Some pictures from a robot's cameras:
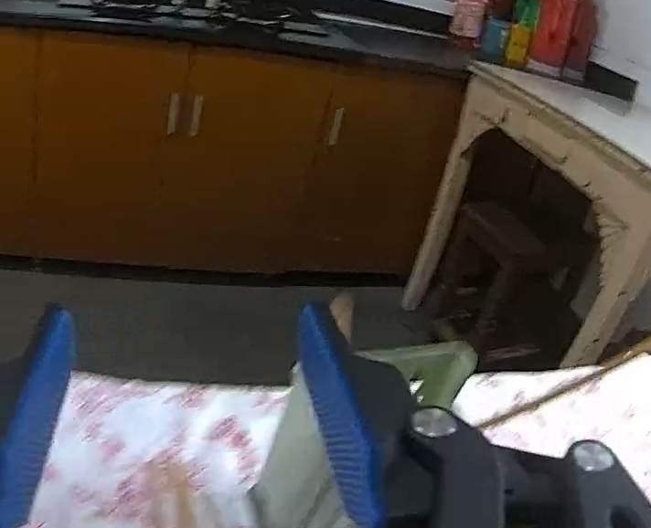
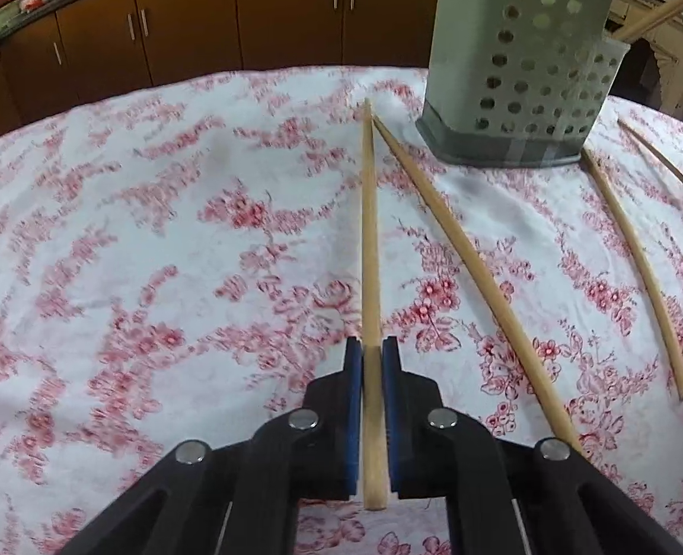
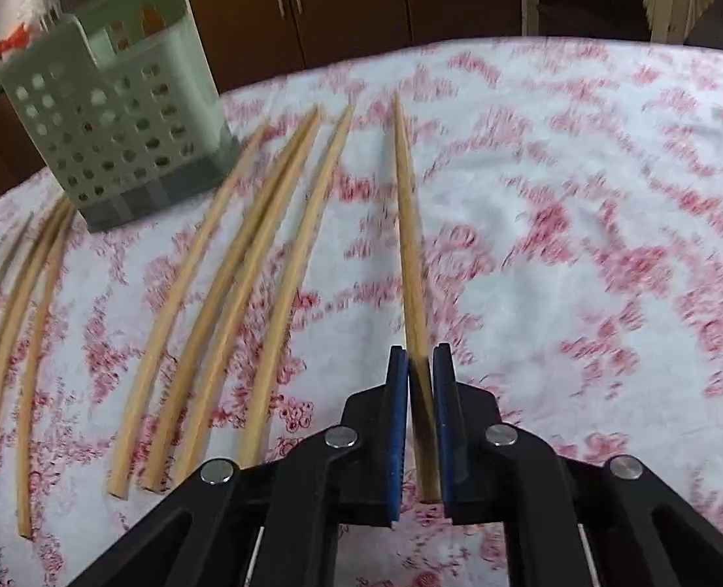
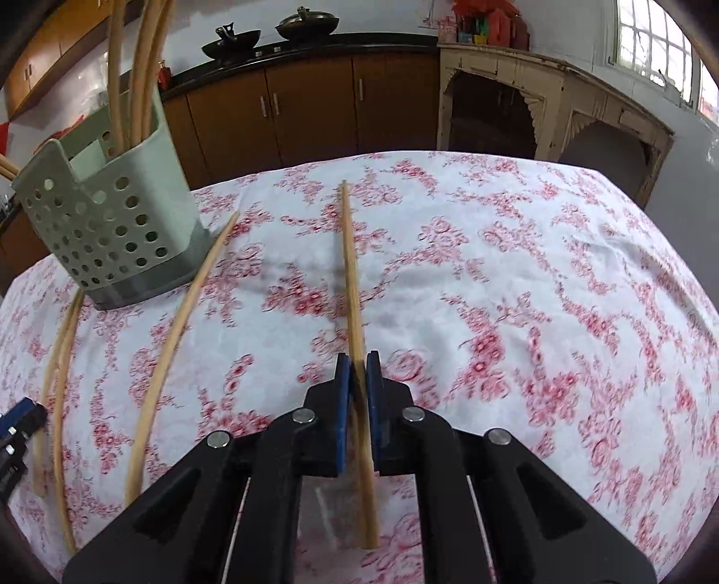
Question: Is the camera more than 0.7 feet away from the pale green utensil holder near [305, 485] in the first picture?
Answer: Yes.

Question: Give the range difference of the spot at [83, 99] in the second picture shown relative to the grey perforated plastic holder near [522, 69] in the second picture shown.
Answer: 3.1 feet.

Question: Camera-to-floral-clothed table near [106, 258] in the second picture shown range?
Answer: 0.6 feet.

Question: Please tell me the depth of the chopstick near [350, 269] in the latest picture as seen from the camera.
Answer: 0.6 feet.

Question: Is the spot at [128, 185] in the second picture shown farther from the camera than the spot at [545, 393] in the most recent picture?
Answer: Yes.

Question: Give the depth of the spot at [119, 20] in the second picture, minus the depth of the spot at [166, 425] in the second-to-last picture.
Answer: 2.5 feet.

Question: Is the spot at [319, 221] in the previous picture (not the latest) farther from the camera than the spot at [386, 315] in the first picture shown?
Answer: No.

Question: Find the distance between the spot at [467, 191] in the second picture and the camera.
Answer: 0.7 feet.

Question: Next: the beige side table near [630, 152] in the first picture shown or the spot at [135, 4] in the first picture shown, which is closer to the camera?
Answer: The beige side table near [630, 152] in the first picture shown.

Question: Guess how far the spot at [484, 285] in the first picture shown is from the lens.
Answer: 5.9 feet.

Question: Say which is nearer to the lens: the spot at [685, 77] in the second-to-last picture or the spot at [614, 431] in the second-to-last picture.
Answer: The spot at [614, 431] in the second-to-last picture.

